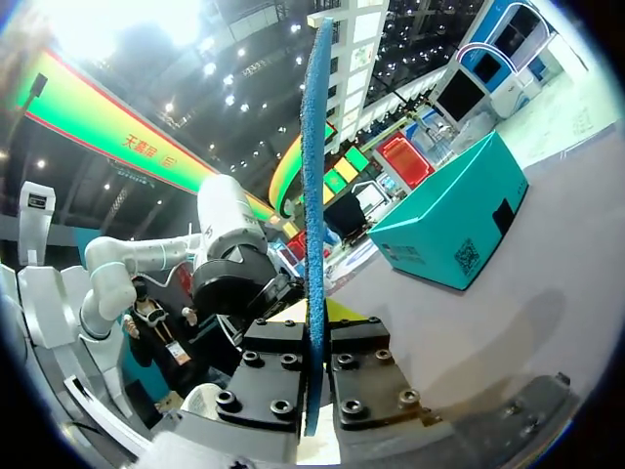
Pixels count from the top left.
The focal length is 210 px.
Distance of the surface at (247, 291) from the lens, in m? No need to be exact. 0.21
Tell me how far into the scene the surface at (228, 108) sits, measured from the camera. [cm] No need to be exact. 492
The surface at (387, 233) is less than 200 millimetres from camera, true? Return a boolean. false
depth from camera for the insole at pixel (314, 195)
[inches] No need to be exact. 3
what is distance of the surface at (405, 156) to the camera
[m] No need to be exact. 6.91
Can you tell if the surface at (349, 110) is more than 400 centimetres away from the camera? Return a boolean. true
